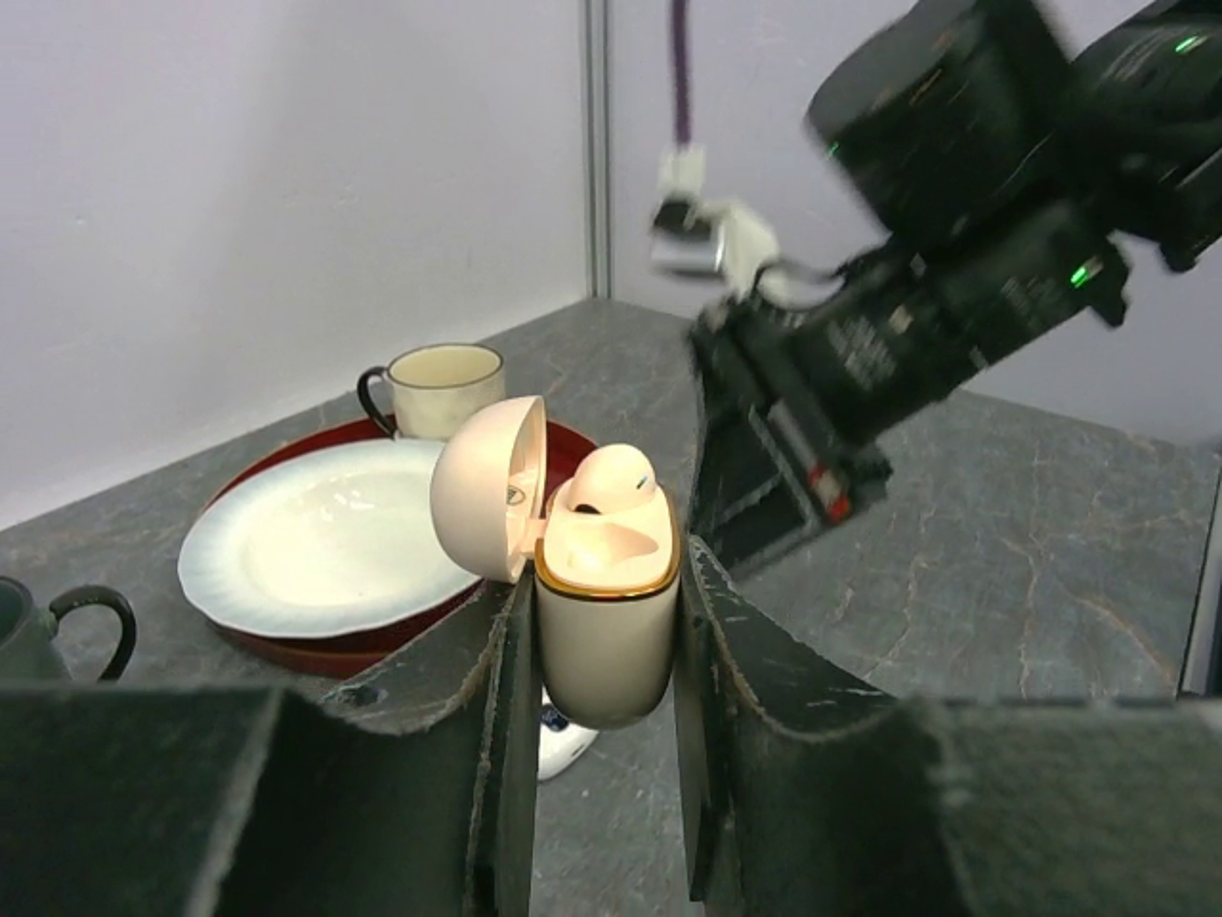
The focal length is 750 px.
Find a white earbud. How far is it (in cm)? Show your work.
Pixel: (613, 482)
Endpoints: (573, 478), (653, 478)
Size in pixels = 653 - 573 = 80 px
True size ≈ 1.4 cm
Depth = focal length × true size / size in pixels = 750 × 1.4 / 80 = 13.1 cm
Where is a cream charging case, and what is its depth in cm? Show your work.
Pixel: (604, 564)
Endpoints: (477, 413), (667, 679)
Size in pixels = √((667 - 477)² + (679 - 413)²) = 327 px
True size ≈ 5.1 cm
Depth = focal length × true size / size in pixels = 750 × 5.1 / 327 = 11.7 cm
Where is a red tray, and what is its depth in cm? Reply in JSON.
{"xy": [337, 658], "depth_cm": 40.6}
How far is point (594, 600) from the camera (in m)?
0.105
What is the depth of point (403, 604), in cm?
41.7
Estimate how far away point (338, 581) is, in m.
0.468
